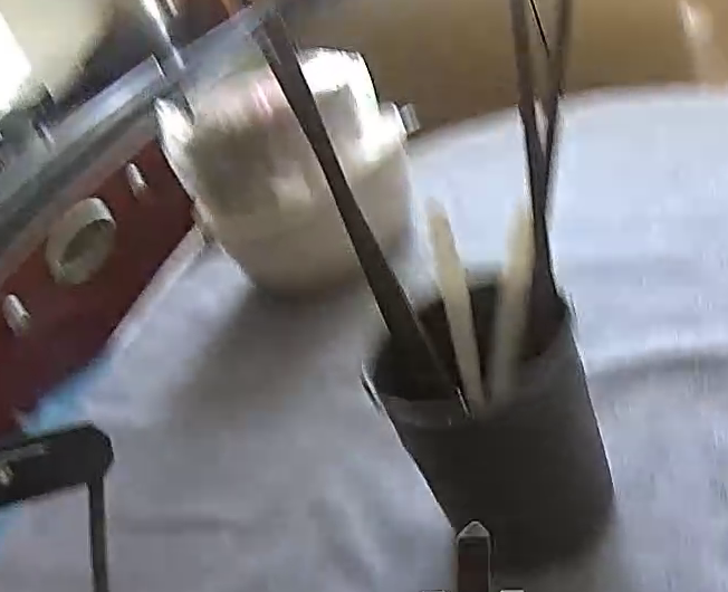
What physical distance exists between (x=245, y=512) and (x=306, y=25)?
3.317 feet

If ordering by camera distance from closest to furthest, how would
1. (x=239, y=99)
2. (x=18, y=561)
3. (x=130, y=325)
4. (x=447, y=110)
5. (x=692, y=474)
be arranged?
1. (x=692, y=474)
2. (x=18, y=561)
3. (x=239, y=99)
4. (x=130, y=325)
5. (x=447, y=110)

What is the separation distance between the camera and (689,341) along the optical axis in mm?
337

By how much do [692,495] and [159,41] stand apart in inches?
58.07

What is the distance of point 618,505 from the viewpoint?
0.903ft

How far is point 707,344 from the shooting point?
32.9 cm

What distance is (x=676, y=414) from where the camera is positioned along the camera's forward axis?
11.88 inches

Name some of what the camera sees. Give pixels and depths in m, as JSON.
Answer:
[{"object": "cup", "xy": [519, 448], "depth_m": 0.229}]

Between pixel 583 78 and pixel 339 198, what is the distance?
0.968 metres

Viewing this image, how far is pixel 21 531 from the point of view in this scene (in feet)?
1.515

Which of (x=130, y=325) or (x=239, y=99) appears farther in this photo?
(x=130, y=325)

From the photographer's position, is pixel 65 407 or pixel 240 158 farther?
pixel 65 407

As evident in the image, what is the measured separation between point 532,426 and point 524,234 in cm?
7.7

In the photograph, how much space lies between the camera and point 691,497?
0.860 feet

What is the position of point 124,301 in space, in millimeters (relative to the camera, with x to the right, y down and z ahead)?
(-269, -3, 740)

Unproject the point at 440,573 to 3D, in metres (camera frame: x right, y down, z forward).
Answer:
(0.033, 0.123, 0.288)

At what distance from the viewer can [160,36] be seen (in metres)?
1.429

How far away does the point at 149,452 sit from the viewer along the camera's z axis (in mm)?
467
